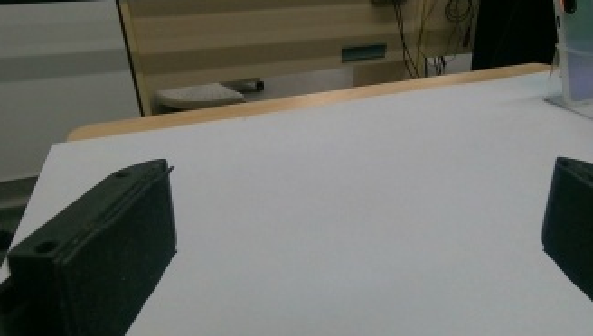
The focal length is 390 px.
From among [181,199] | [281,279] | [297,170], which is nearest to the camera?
[281,279]

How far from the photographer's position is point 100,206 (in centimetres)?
7.3

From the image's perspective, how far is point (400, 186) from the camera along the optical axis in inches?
13.06

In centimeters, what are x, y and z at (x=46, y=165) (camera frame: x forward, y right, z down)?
(37.5, -23.3, -0.3)

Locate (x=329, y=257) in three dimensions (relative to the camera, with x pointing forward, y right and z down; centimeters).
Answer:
(26.1, 2.2, 5.9)

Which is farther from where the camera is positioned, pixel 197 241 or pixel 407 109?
pixel 407 109

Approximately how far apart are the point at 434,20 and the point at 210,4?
969 mm

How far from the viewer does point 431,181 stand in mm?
338

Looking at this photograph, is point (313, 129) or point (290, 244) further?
point (313, 129)

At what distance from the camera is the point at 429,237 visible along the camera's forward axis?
275 mm

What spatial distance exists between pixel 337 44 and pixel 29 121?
3.741 feet

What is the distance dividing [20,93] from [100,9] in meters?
0.372

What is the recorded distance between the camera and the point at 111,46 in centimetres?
130.3

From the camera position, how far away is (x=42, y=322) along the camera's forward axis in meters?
0.061

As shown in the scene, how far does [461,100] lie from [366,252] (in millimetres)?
329

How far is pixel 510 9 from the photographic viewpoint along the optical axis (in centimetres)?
139.2

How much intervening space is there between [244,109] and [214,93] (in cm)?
147.5

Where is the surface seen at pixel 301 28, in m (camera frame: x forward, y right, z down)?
(1.505, 0.018, -0.546)

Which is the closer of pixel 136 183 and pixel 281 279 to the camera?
pixel 136 183

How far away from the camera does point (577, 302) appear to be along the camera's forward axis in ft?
0.721

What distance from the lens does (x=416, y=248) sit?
0.871ft

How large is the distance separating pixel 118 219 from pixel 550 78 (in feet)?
1.828

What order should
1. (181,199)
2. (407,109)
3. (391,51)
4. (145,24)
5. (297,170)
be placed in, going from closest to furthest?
(181,199), (297,170), (407,109), (145,24), (391,51)
